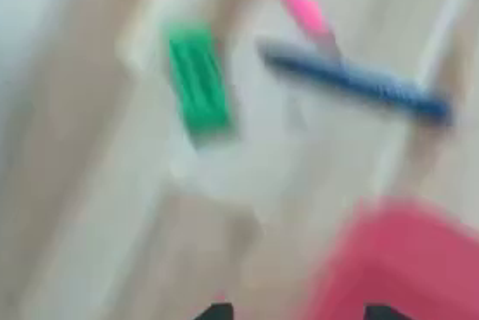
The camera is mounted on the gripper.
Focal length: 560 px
Q: Tell me if the green eraser would slide into a 34 millimetres opening without touching the sides. Return a boolean.
A: true
Q: Report the longest visible dimension of the green eraser. Give it in millimeters. Just the number.
A: 49
Q: depth of the green eraser
Give it in millimeters. Just the number.
A: 242
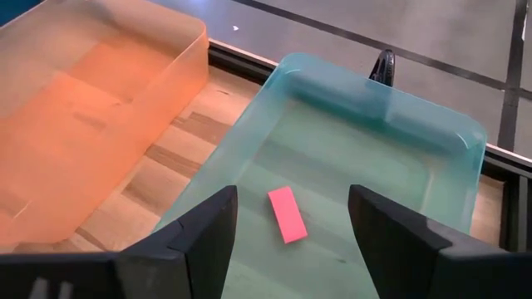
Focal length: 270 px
Q: Report the longest visible dimension of the pink eraser. Give it in millimeters. Just the number.
A: 47
Q: depth of the mint-green bin at (x=331, y=132)
Give it in millimeters. Just the number.
A: 294
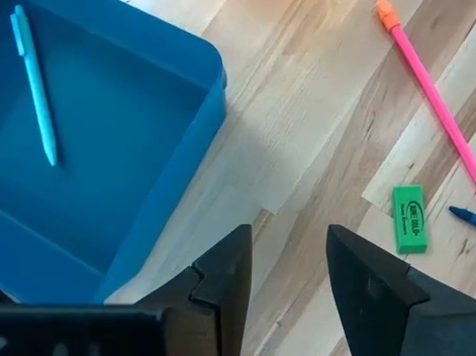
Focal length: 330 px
Q: depth of the teal-blue bin
Give it in millimeters. Just the number.
A: 255
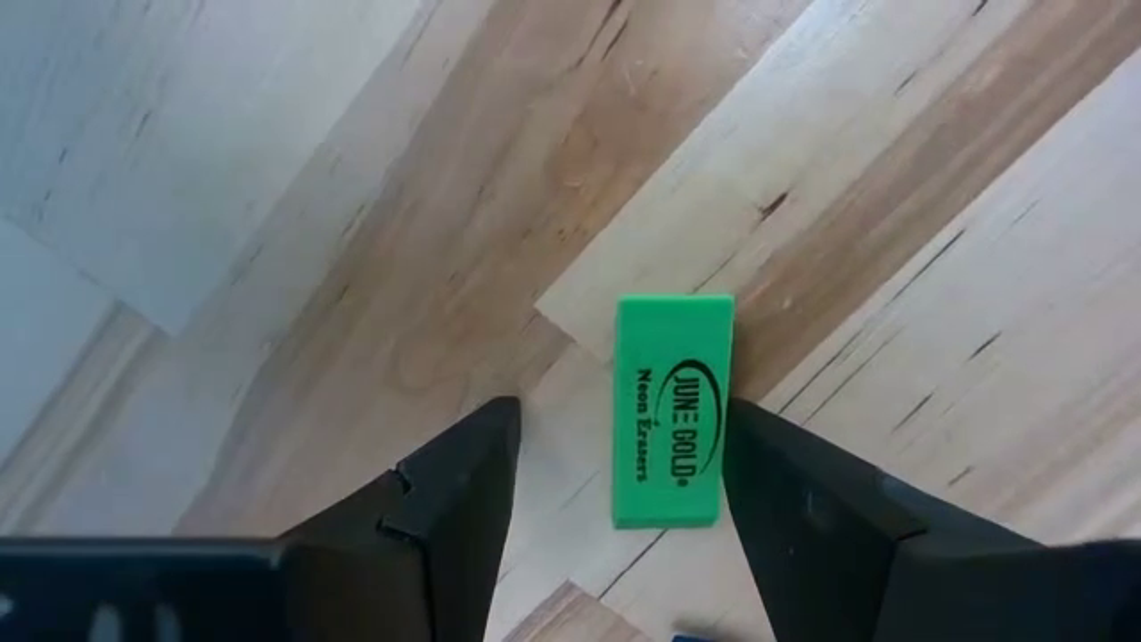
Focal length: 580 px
Q: depth of the green eraser
Give it in millimeters. Just the number.
A: 96
